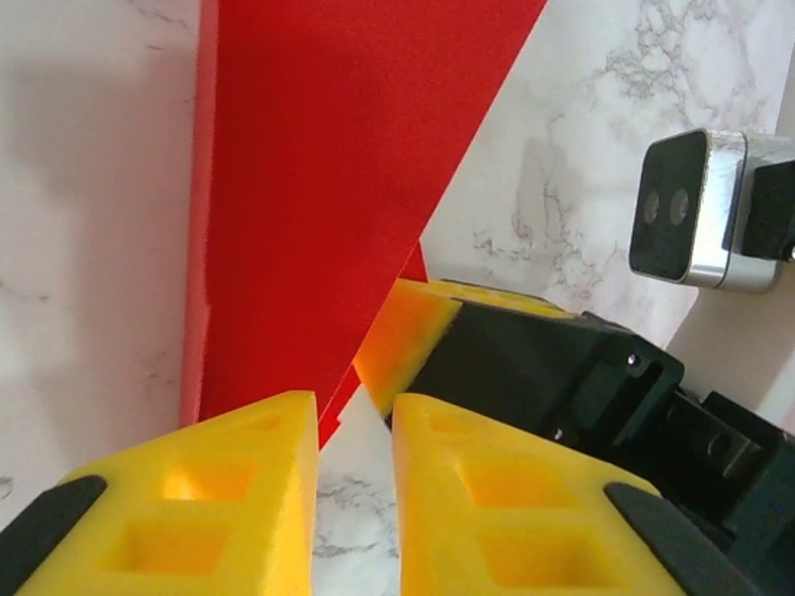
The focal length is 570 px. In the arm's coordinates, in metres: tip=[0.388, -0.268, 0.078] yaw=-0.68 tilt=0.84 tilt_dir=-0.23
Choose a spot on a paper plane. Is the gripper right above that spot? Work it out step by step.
Paper plane: at (325, 134)
Going straight down, the gripper lands at: (212, 349)
Error right in the image ~ 0.017 m
Error up in the image ~ 0.047 m
Image right, in the arm's axes = (cos(yaw), sin(yaw)) = (cos(-0.68), sin(-0.68)) = (0.778, -0.629)
Image up, in the arm's axes = (-sin(yaw), cos(yaw)) = (0.629, 0.778)
Move = error right * image right + error up * image up = 0.017 * (0.778, -0.629) + 0.047 * (0.629, 0.778) = (0.043, 0.026) m
Target = tip + move = (0.388, -0.268) + (0.043, 0.026) = (0.431, -0.242) m
Distance to move = sqrt(0.043**2 + 0.026**2) = 0.050 m
Lined up (within 0.02 m)? 0.050 >= 0.02, so no
